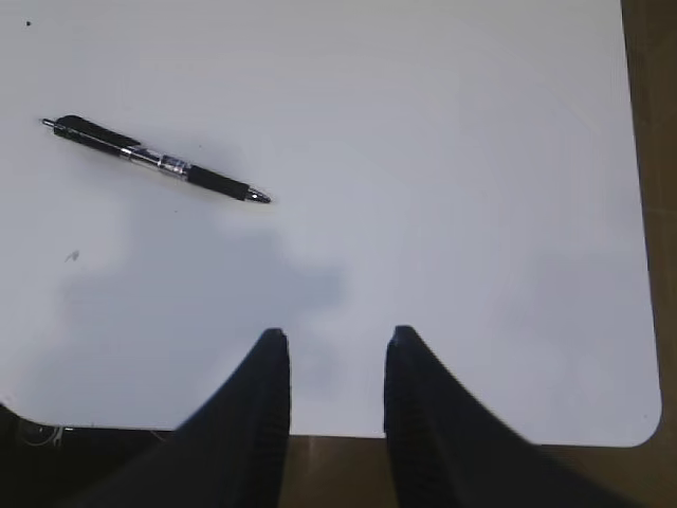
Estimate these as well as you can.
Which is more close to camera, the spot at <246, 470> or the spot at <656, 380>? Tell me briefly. the spot at <246, 470>
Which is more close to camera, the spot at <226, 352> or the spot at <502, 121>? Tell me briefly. the spot at <226, 352>
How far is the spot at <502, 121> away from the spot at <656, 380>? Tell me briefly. About 211 mm.
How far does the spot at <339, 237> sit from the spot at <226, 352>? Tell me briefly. About 102 mm.
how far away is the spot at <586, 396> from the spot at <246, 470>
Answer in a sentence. It's about 343 mm.
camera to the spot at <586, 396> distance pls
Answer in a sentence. The spot at <586, 396> sits about 351 mm away.
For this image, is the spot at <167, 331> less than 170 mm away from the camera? no
